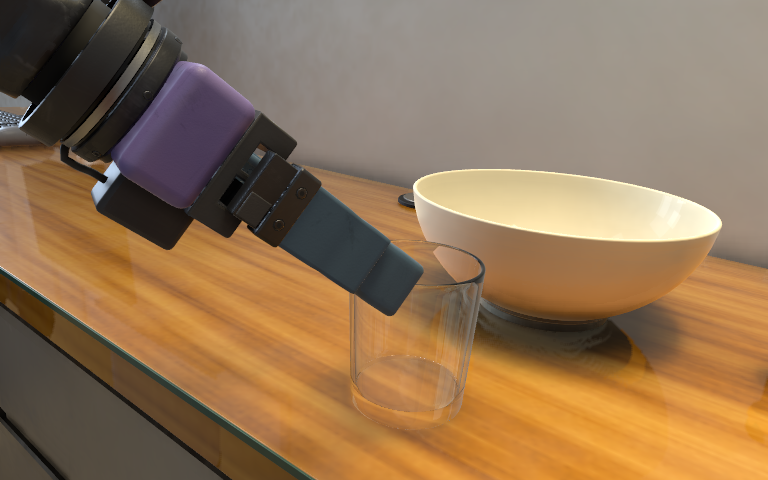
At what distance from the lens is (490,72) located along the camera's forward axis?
2.724 ft

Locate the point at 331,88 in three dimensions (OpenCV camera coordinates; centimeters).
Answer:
(-9.5, -27.3, 103.0)

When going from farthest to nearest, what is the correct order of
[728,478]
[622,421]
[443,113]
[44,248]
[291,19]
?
[291,19] → [443,113] → [44,248] → [622,421] → [728,478]

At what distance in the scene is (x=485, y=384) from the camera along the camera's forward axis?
1.255 ft

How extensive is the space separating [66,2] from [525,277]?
31.3 centimetres

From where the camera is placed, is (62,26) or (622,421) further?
(622,421)

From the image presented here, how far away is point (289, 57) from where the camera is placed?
42.54 inches

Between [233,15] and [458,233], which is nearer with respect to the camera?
[458,233]

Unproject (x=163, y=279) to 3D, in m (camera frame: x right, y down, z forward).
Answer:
(-0.202, 0.036, 0.522)

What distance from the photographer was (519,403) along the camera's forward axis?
0.363 metres

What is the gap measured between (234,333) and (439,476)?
7.98 inches

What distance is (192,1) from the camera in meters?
1.231

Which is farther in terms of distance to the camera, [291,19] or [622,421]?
[291,19]

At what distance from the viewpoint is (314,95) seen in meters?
1.059

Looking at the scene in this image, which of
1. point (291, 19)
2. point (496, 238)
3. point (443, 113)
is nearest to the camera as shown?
point (496, 238)

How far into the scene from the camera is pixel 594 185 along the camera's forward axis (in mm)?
589

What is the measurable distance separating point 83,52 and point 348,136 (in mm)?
841

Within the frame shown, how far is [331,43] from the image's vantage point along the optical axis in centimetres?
100.9

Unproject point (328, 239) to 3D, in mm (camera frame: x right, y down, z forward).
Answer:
(-23, 0, 234)

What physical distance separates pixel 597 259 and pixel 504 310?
114mm

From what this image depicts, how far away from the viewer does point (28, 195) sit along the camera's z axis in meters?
0.774

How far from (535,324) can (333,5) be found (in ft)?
2.416

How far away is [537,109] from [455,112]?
134 mm
